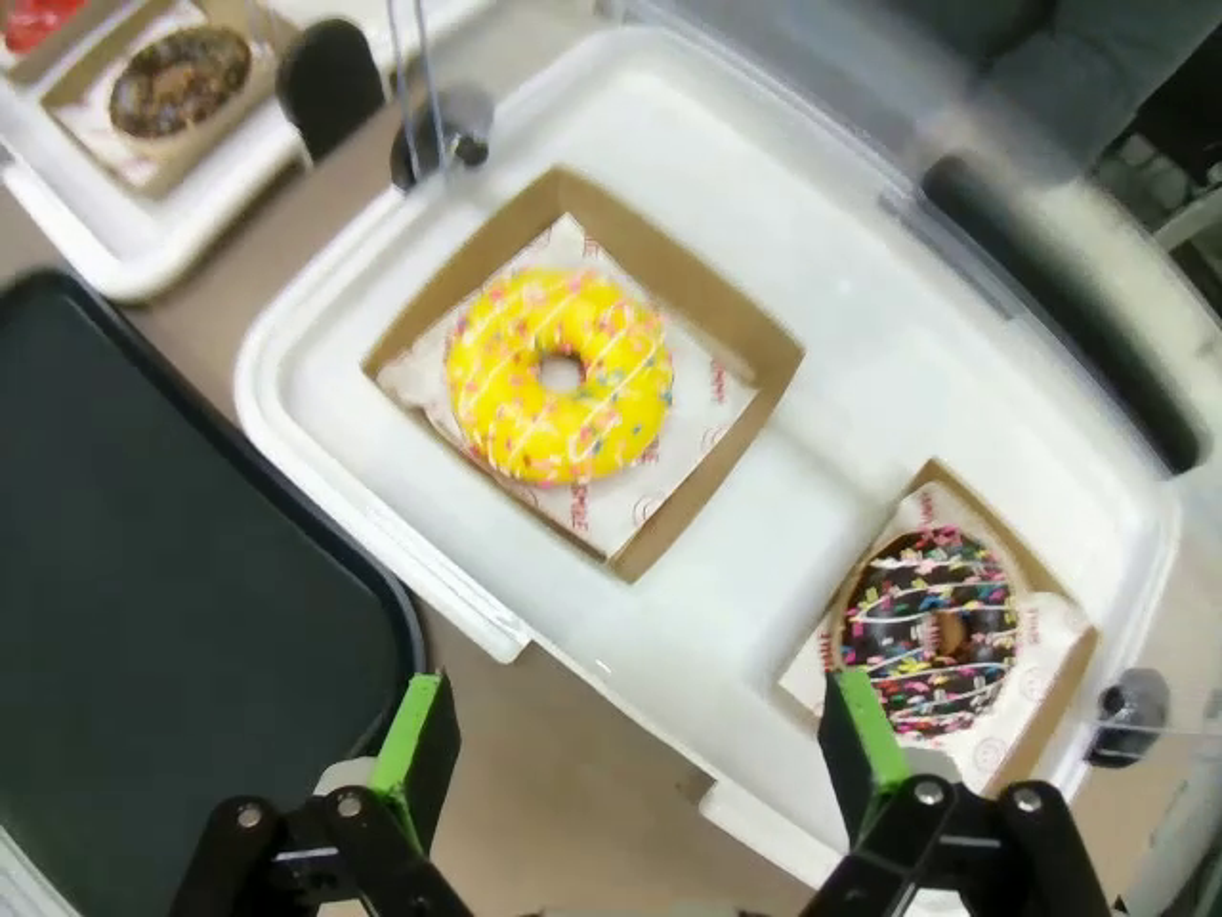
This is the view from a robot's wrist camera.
How far is the yellow donut seen at <537, 434> from me, looking through this camera? In cm, please.
26.0 cm

How wide does the yellow donut seen at <537, 434> measure? In cm, please.
9.0 cm

Estimate the camera's range to the white tray seen at <745, 172>. In cm, please.
34.2 cm

